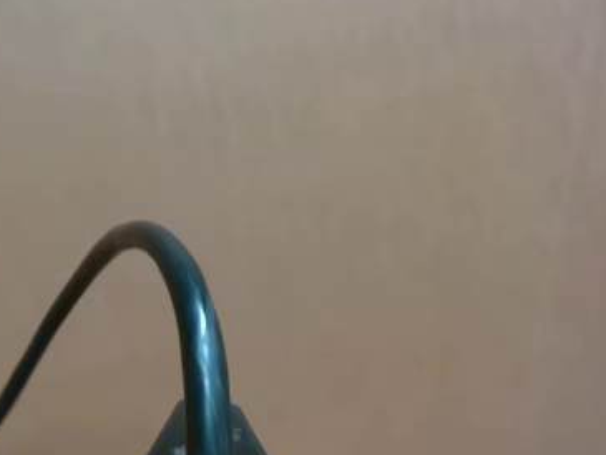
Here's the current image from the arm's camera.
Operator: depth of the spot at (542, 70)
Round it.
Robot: 34 cm
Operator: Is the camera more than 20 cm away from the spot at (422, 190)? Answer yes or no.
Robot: Yes
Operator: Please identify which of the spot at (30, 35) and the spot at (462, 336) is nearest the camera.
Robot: The spot at (30, 35)
